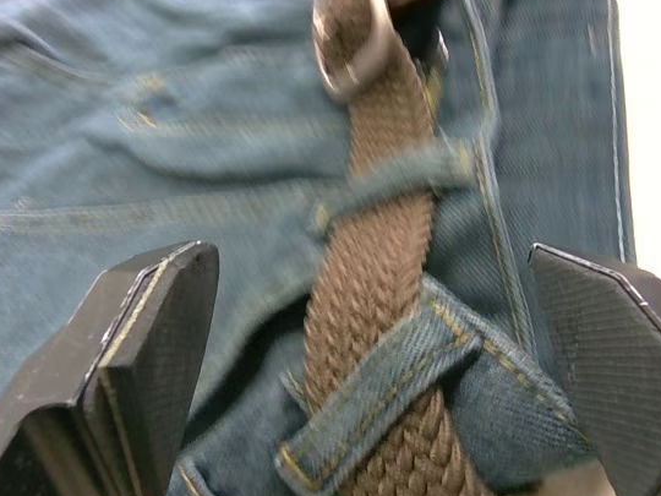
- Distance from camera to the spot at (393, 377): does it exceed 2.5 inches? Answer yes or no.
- yes
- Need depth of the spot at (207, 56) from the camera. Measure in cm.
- 23.5 centimetres
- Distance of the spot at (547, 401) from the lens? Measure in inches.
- 3.6 inches
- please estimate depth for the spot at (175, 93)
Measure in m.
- 0.225 metres
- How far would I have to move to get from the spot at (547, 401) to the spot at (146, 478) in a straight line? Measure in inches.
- 2.8 inches
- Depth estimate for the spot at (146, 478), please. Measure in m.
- 0.070 metres
